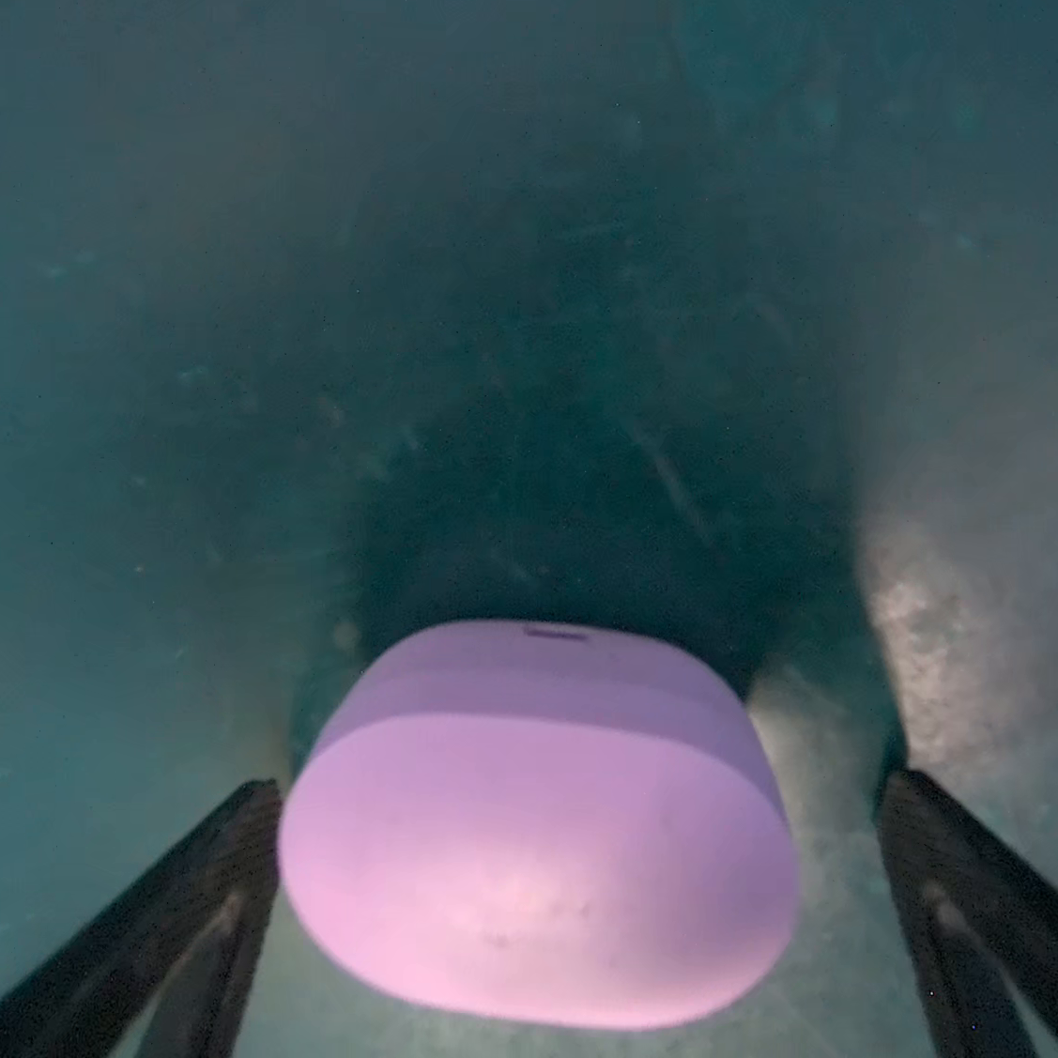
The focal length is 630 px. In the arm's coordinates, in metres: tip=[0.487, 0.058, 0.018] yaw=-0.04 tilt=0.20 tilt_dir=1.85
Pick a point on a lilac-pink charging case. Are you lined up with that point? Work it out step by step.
Lilac-pink charging case: at (540, 829)
Spot straight below the gripper: (601, 823)
Gap right in the picture ≈ -0.008 m
Gap up in the picture ≈ 0.018 m
Picture right, in the arm's axes = (cos(yaw), sin(yaw)) = (cos(-0.04), sin(-0.04)) = (0.999, -0.040)
Picture up, in the arm's axes = (-sin(yaw), cos(yaw)) = (0.040, 0.999)
Move = gap right × picture right + gap up × picture up = -0.008 × (0.999, -0.040) + 0.018 × (0.040, 0.999) = (-0.007, 0.018) m
Goal = tip + move = (0.487, 0.058) + (-0.007, 0.018) = (0.480, 0.076) m
Distance to move = √((-0.007)² + 0.018²) = 0.019 m
Lined up (within 0.02 m)? 0.019 < 0.02, so yes
